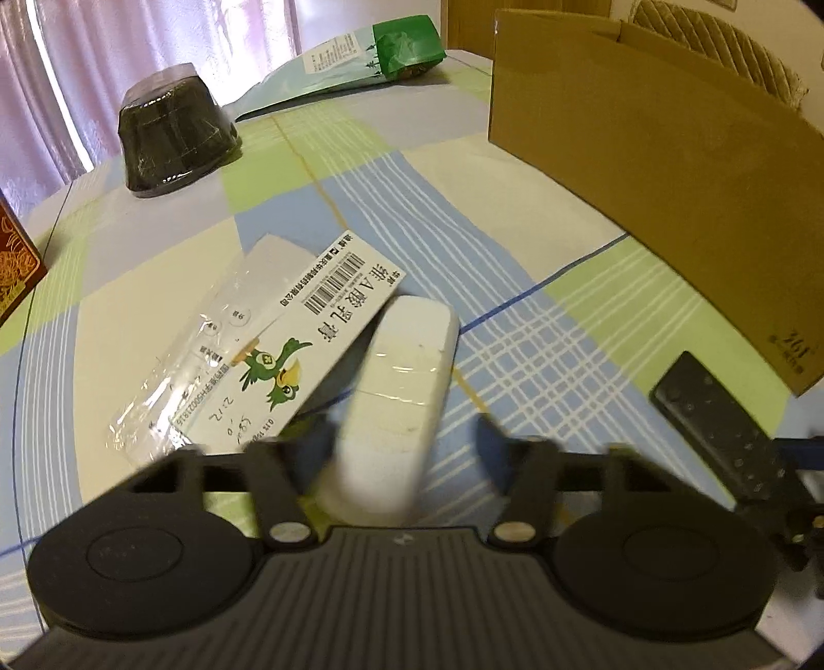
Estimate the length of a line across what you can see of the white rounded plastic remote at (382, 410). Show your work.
Actual span ≈ 3.9 cm
Edge pixels: (350, 396), (436, 433)
Apparent span = sqrt((436 - 350)^2 + (433 - 396)^2) = 94 px
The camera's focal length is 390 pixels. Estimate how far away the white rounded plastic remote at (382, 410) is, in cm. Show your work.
Depth = focal length * actual span / apparent span = 390 * 3.9 / 94 = 16.2 cm
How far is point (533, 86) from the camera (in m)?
0.23
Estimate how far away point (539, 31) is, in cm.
19.7
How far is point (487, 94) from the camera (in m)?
0.39
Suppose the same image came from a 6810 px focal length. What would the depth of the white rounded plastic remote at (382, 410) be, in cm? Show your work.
Depth = focal length * actual span / apparent span = 6810 * 3.9 / 94 = 282.5 cm
